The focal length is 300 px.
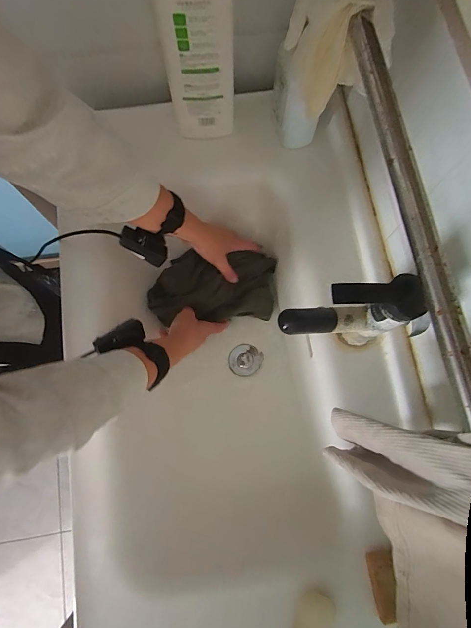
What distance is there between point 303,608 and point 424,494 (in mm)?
291

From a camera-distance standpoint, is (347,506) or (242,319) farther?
(242,319)

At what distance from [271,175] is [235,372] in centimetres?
36.0

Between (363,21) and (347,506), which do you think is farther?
(347,506)

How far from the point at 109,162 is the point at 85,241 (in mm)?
201

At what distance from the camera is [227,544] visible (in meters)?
0.406

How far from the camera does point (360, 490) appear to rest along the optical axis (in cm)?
39.1

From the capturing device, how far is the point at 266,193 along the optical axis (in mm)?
560

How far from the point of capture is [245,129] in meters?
0.567

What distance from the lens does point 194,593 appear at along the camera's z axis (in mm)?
364

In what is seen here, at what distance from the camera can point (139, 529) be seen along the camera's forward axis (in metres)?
0.407

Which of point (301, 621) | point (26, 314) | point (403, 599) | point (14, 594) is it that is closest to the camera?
point (403, 599)

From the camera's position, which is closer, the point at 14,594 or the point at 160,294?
the point at 160,294

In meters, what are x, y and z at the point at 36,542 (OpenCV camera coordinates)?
(-0.777, 0.899, 1.087)

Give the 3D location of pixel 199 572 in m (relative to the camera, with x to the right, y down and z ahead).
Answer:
(-0.050, 0.356, 0.378)

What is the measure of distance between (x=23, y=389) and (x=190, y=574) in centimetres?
33.8

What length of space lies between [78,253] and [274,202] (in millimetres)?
344

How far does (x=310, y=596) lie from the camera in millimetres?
347

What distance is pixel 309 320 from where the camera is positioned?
32.8 cm

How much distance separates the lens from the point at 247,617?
0.340m

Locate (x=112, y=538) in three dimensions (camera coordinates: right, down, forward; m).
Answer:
(-0.174, 0.318, 0.392)

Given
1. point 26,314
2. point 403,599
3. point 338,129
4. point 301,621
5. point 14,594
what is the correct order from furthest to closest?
point 14,594 > point 338,129 > point 26,314 > point 301,621 > point 403,599

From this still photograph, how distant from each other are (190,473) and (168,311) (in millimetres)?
284
